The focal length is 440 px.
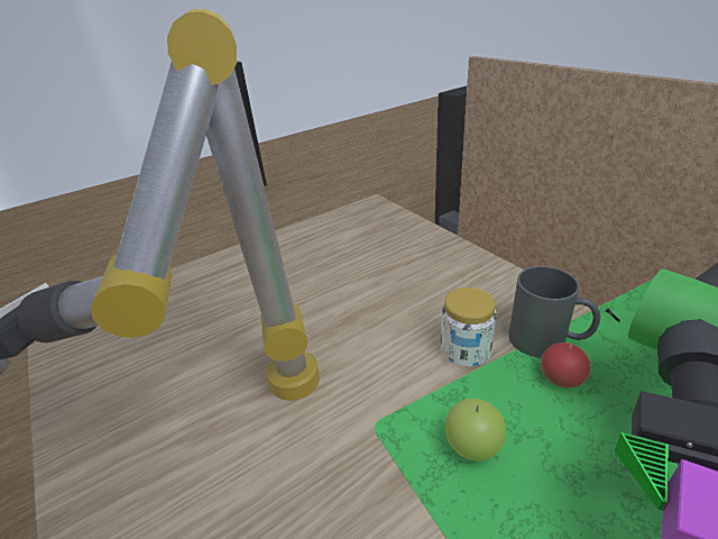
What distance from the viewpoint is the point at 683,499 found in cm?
33.2

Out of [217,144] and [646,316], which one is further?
[646,316]

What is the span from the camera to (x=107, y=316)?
14.65 inches

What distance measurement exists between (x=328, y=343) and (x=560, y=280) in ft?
1.242

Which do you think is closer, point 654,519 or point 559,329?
point 654,519

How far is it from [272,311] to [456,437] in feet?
0.884

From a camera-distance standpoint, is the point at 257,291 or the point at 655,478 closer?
the point at 655,478

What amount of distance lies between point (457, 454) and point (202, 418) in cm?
35.3

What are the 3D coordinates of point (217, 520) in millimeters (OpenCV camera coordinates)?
(-162, 287, 498)

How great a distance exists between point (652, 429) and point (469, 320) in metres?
0.258

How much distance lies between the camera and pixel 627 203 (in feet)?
3.218

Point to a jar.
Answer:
(468, 326)

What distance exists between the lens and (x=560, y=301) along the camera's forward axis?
1.970 ft

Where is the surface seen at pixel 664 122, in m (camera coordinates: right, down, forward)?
(0.605, -0.290, 0.862)

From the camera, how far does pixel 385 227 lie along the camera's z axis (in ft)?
3.410

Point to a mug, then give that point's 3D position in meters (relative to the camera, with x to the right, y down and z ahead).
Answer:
(545, 314), at (0.264, 0.064, 0.616)

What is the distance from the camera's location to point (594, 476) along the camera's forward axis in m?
0.506

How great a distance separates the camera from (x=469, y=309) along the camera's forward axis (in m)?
0.618

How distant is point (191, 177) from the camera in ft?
1.312
